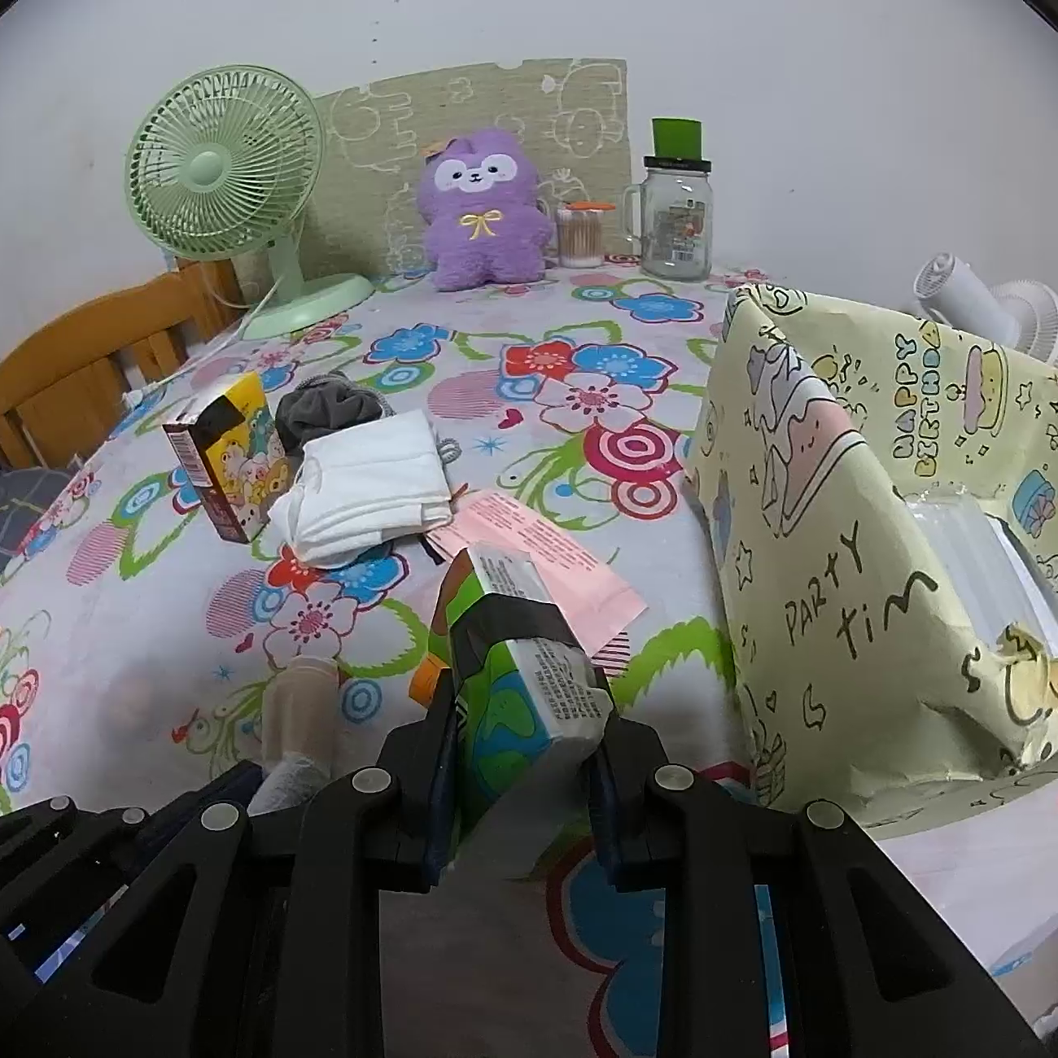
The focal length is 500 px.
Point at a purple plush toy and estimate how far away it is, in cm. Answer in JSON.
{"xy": [476, 200], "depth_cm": 43.0}
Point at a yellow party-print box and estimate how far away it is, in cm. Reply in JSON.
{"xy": [223, 435], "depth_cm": 19.5}
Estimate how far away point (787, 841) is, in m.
0.06
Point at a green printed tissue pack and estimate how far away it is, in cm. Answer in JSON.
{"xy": [535, 706], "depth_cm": 8.6}
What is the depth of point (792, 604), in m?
0.10
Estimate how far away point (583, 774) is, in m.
0.09
